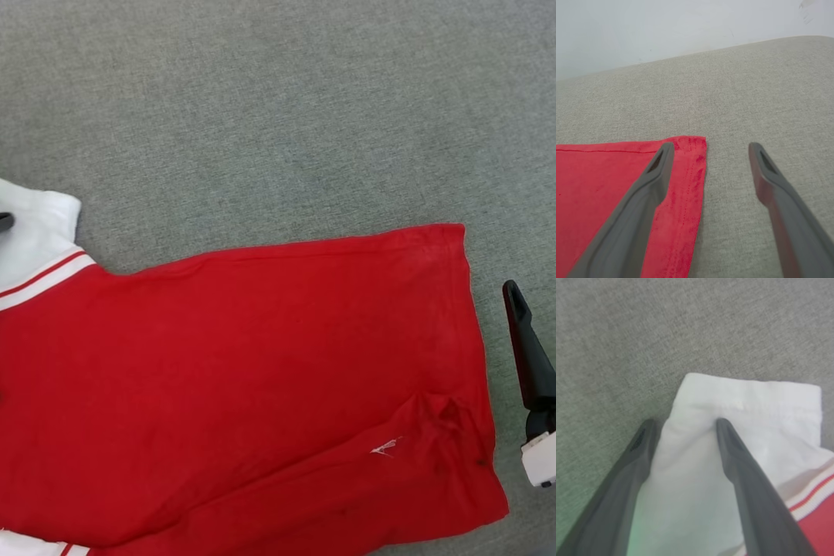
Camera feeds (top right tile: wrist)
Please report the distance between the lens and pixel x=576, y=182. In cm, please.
19.4 cm
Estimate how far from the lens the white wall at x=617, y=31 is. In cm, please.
50.5 cm
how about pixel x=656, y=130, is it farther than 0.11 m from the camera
Yes
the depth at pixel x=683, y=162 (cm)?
18.5 cm
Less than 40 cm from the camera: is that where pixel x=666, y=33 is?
No
